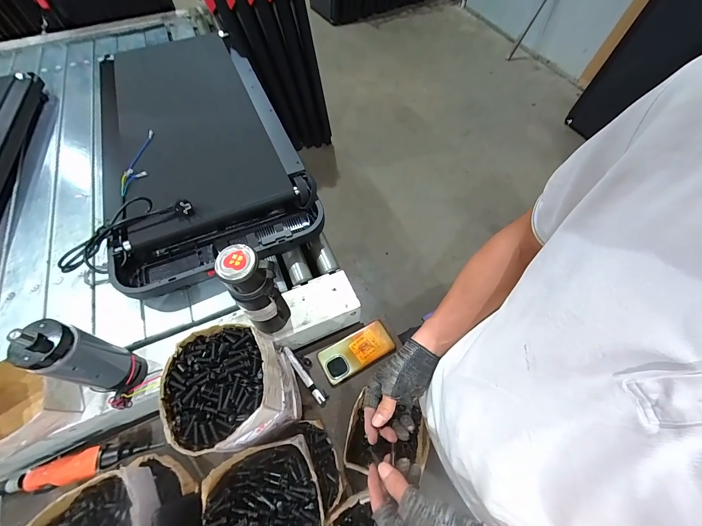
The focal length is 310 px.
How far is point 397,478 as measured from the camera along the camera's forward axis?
1.293ft

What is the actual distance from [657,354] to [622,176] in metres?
0.13

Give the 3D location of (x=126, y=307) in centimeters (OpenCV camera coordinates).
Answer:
(-54.8, 10.8, 74.5)

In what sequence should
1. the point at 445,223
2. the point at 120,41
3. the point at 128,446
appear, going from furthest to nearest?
1. the point at 445,223
2. the point at 120,41
3. the point at 128,446

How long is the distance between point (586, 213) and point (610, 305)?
8.0 centimetres

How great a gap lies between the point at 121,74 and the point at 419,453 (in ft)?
4.73

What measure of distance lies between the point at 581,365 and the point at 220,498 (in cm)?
49.0

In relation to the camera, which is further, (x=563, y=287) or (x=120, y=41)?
(x=120, y=41)

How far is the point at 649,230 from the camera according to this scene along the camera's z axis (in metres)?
0.21

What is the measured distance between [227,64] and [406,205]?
1085 millimetres

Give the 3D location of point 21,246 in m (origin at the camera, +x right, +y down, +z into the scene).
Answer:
(-0.821, -0.041, 0.762)

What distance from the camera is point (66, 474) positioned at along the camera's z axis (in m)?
0.55

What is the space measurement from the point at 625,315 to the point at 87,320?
0.94 m

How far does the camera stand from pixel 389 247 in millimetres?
1651

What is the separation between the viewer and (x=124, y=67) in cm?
105.7

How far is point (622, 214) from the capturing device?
0.23 m

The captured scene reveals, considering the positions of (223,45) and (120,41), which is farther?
(120,41)

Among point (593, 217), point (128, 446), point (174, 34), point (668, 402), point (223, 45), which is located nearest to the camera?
point (668, 402)

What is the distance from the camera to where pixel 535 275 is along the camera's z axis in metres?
0.31

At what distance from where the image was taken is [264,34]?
1.29 meters

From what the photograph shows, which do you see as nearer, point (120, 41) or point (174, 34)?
point (120, 41)

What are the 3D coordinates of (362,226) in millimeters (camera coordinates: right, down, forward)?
(64, -197, 1662)

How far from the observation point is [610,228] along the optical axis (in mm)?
232
